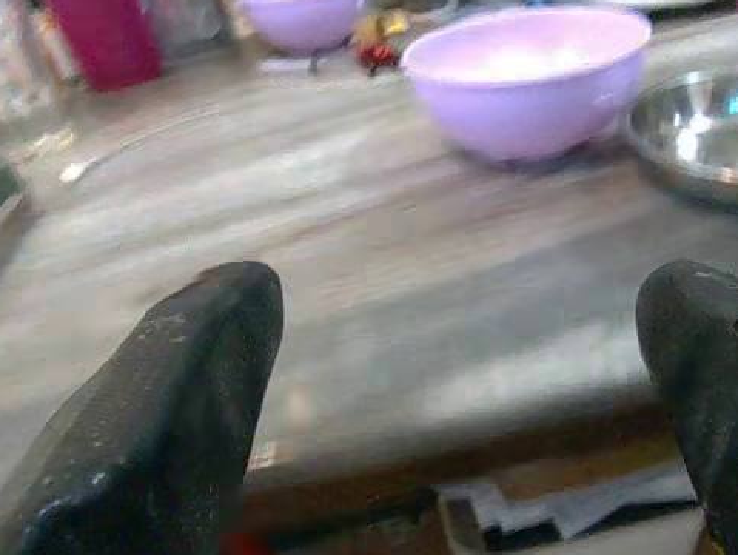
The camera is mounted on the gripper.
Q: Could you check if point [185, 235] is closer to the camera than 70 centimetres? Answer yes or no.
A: yes
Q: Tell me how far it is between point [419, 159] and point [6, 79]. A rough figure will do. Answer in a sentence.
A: It's about 35 centimetres.
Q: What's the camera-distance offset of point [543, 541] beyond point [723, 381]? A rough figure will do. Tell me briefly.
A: Looks like 60 centimetres.
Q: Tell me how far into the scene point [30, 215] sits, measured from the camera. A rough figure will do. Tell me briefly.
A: Somewhere near 43 centimetres.
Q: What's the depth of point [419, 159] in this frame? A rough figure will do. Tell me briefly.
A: Roughly 38 centimetres.
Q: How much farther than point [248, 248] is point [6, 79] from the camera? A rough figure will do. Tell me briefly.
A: Approximately 18 centimetres.
